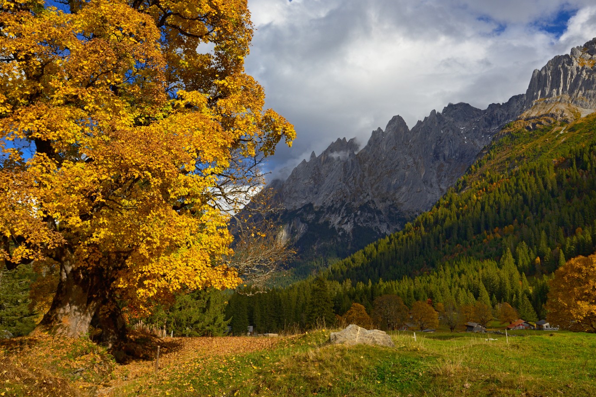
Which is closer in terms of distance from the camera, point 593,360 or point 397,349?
point 397,349

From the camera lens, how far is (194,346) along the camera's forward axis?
22439mm

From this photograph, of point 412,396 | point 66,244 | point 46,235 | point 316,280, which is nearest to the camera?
point 412,396

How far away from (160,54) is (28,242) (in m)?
8.83

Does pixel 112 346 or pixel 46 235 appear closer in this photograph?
pixel 46 235

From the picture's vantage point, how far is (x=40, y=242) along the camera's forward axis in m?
12.8

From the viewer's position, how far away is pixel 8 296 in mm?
38002

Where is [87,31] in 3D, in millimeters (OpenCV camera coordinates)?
(-8753, -6955, 15066)

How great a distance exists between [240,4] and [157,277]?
13.6m

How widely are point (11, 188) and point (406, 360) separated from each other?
45.1 feet

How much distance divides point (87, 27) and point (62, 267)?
391 inches

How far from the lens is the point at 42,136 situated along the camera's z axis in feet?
42.8

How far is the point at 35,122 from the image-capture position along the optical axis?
41.6ft

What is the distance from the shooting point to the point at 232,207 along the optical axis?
17.4 metres

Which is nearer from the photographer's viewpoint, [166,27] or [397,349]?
[397,349]

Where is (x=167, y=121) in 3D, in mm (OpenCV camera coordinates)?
(-5337, -3151, 14737)

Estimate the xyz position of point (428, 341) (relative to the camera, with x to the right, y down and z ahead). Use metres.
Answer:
(9.62, 10.60, 26.58)

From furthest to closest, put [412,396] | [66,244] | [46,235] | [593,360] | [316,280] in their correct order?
[316,280] → [593,360] → [66,244] → [46,235] → [412,396]

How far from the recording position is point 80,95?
13.8 m

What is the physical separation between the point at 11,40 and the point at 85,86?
2.55m

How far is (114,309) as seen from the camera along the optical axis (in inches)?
719

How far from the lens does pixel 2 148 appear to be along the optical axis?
12.5 m

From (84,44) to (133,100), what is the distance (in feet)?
9.45
